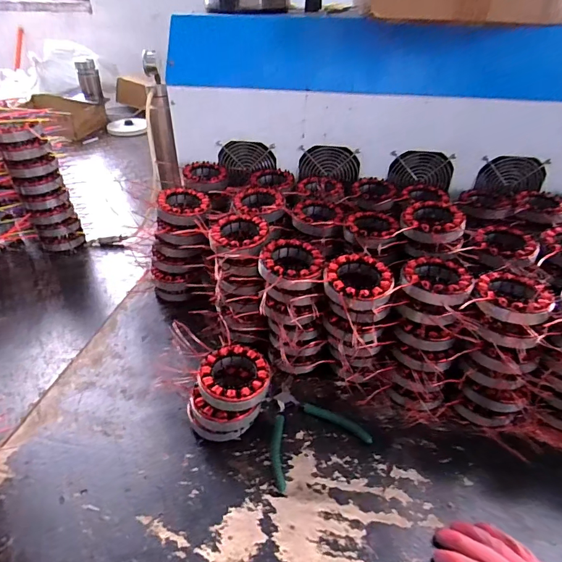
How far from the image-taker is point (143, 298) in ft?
2.400

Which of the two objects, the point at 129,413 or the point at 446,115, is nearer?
the point at 129,413

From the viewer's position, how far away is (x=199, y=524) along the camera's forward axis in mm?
430

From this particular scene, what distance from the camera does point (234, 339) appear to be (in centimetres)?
62.8

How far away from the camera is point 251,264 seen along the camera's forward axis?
1.833ft

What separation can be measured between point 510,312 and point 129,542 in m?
0.487

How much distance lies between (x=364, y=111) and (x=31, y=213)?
668mm

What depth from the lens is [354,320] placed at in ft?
1.662

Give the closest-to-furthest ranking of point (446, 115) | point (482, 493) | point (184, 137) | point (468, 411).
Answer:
point (482, 493) < point (468, 411) < point (446, 115) < point (184, 137)

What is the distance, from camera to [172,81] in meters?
0.712

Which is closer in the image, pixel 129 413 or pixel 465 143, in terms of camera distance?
pixel 129 413

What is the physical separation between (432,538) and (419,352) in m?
0.204

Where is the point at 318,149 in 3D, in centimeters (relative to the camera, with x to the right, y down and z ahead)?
(7.0, -24.7, 75.1)

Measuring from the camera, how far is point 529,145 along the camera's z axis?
69.8cm

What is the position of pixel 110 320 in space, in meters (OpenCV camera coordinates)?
(-0.291, 0.068, 0.680)

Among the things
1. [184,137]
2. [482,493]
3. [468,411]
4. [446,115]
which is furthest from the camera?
[184,137]

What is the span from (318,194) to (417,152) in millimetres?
206

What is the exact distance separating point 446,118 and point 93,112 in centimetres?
126.6

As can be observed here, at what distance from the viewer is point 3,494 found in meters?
0.450

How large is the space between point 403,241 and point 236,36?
486mm

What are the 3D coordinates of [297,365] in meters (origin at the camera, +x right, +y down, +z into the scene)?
(0.024, 0.125, 0.584)

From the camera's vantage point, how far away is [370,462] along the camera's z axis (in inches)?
19.58
